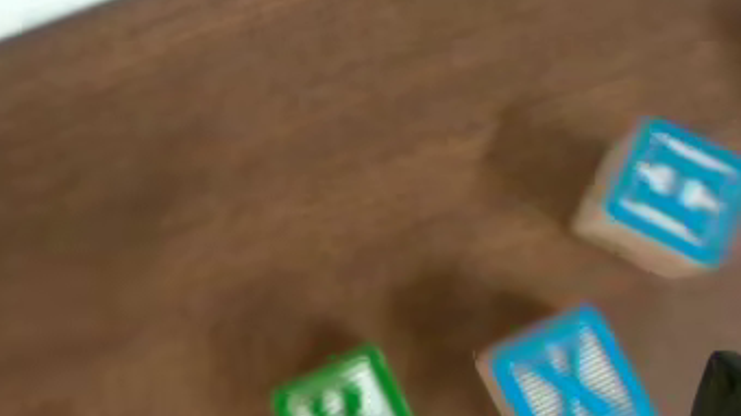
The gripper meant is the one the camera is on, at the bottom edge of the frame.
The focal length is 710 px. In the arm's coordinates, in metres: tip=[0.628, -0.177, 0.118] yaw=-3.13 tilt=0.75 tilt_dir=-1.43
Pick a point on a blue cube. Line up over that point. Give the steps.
Blue cube: pixel (667, 194)
Where the gripper would land: (337, 392)
Gap right in the image ≈ 0.085 m
Gap up in the image ≈ 0.049 m
Image right, in the arm's axes = (cos(yaw), sin(yaw)) = (cos(-3.13), sin(-3.13)) = (-1.000, -0.012)
Image up, in the arm's axes = (-sin(yaw), cos(yaw)) = (0.012, -1.000)
Move = gap right × image right + gap up × image up = 0.085 × (-1.000, -0.012) + 0.049 × (0.012, -1.000) = (-0.084, -0.050) m
Target = tip + move = (0.628, -0.177) + (-0.084, -0.050) = (0.544, -0.227) m
Distance to move = √((-0.084)² + (-0.050)²) = 0.098 m
Lined up to begin with (within 0.02 m)? 0.098 ≥ 0.02, so no
